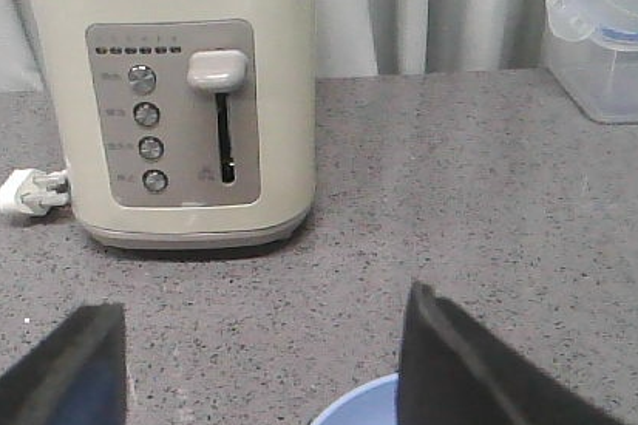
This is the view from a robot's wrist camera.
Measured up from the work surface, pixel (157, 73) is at 128 millimetres.
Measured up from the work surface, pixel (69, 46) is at 142 millimetres.
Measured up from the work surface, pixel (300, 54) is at 129 millimetres.
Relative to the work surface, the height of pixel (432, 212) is 0 millimetres.
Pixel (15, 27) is 55 millimetres above the work surface.
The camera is 289 millimetres above the work surface.
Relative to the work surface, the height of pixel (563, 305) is 0 millimetres.
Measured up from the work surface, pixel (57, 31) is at 149 millimetres.
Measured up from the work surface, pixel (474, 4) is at 52 millimetres.
